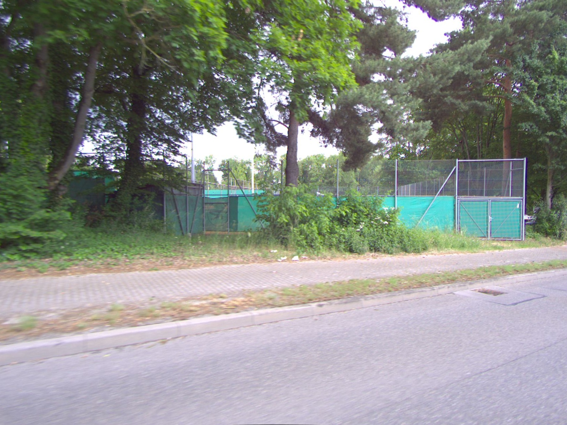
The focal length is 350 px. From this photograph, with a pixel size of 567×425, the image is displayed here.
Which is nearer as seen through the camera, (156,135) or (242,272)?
(242,272)

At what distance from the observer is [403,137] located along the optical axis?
1057 cm

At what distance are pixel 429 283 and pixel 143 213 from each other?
35.5ft

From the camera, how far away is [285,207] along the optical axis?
11361mm

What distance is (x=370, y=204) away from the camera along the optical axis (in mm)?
12403

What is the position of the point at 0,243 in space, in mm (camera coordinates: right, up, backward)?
(-6006, -638, -7314)

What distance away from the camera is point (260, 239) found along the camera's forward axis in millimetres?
10674

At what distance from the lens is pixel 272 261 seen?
8500 millimetres

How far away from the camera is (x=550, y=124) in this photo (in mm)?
17909

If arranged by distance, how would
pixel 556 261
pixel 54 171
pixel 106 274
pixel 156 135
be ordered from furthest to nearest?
pixel 156 135 > pixel 556 261 > pixel 54 171 > pixel 106 274

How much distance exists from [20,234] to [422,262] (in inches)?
374

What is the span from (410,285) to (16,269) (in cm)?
740

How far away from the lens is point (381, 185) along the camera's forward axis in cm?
5570

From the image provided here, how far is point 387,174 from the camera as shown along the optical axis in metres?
60.1

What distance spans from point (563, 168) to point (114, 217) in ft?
73.0

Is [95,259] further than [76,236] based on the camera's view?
No

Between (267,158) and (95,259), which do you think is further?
(267,158)

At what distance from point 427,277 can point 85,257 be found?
7.39 m

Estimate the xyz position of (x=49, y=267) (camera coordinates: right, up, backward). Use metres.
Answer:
(-4.59, -1.03, -6.77)

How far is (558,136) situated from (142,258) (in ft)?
65.6

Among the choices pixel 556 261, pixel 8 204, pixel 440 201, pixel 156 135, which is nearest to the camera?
pixel 8 204

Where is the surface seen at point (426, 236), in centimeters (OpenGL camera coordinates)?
(510, -84, -1251)

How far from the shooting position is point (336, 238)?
11267mm
